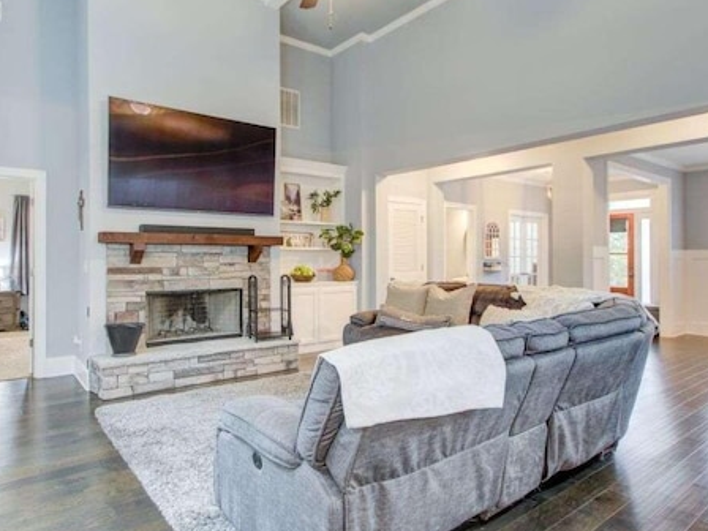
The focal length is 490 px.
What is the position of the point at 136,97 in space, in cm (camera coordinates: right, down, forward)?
(-213, -164, 457)

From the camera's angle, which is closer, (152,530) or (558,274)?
(152,530)

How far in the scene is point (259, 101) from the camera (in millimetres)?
5410

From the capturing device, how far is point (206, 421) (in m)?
3.58

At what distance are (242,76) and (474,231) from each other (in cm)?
487

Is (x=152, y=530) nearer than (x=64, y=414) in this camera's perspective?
Yes

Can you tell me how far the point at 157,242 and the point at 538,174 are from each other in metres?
7.28

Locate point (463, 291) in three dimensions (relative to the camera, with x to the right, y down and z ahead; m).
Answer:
(1.07, 0.25, 4.91)

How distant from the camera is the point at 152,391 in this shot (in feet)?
14.1

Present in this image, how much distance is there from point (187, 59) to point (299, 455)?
14.7ft

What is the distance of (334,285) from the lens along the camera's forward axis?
6.28 meters

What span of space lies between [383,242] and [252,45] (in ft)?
9.58

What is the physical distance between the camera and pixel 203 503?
243 centimetres

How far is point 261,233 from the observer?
5.39m

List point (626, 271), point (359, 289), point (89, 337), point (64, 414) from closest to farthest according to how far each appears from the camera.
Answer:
point (64, 414) → point (89, 337) → point (359, 289) → point (626, 271)

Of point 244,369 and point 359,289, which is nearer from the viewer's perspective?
point 244,369

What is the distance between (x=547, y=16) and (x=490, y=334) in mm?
3626

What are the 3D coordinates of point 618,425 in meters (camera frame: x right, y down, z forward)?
(1.60, 0.97, 3.11)

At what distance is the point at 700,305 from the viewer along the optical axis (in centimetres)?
830

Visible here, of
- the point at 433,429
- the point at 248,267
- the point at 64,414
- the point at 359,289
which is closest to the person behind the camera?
the point at 433,429

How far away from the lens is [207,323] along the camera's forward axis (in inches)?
209

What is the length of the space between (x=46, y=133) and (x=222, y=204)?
6.20 feet

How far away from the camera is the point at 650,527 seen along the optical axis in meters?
2.40
